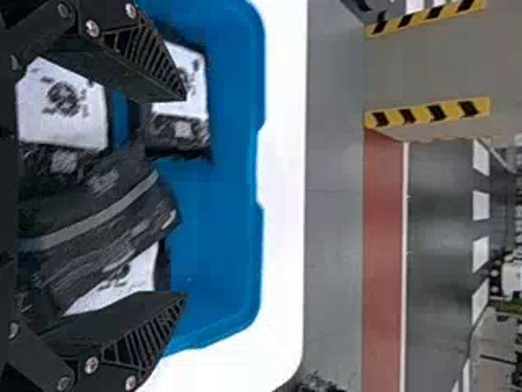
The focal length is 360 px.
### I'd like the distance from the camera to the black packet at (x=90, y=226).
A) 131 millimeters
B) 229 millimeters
B)

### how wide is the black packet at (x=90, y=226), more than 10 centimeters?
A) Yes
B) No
B)

